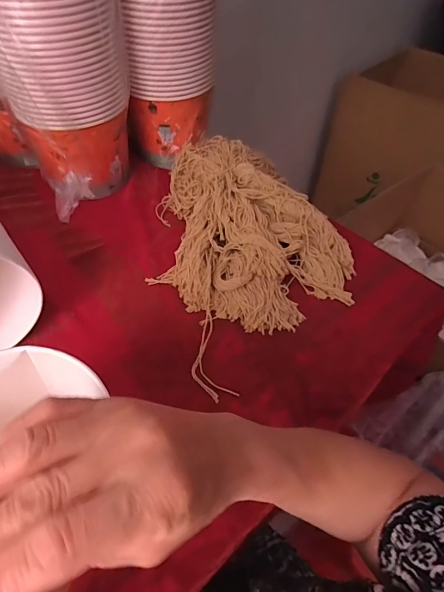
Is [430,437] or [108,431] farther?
[430,437]

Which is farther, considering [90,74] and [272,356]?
[90,74]

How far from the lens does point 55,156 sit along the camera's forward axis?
559mm

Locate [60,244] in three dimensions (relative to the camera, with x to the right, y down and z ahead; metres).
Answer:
(-0.243, -0.078, 0.545)

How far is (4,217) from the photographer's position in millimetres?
585

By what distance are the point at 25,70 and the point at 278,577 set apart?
2.316 feet

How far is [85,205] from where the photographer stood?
60.4 centimetres

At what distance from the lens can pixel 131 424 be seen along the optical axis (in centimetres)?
16.5

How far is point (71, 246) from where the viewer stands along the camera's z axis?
0.544 m

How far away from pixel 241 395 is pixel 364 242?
306 mm

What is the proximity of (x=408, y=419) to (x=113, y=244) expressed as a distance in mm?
556

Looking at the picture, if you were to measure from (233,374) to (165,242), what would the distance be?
0.797 feet

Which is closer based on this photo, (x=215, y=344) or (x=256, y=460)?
(x=256, y=460)

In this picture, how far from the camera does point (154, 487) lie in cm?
14.6

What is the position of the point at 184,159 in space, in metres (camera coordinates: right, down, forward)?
(-0.062, -0.224, 0.597)

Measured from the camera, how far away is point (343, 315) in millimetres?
489

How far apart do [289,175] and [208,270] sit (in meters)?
1.470

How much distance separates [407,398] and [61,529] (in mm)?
611

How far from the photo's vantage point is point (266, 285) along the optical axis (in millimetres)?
477

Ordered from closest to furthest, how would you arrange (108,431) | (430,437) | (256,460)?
(108,431) → (256,460) → (430,437)

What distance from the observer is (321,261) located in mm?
515

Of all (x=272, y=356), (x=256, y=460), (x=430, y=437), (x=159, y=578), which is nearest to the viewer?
(x=256, y=460)

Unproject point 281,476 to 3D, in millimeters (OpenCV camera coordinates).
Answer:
(38, 116, 233)
